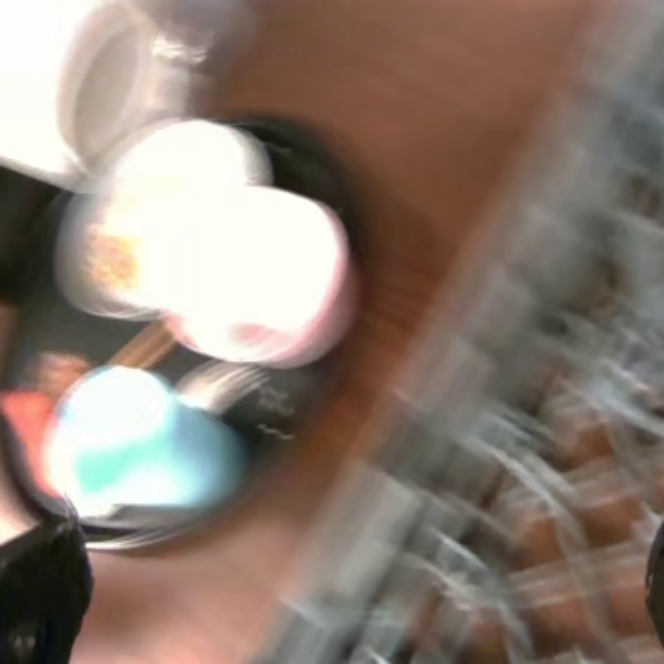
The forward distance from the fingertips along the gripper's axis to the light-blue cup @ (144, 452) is 190 mm.
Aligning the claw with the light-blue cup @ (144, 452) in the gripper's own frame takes 122 mm to the left and 119 mm down.
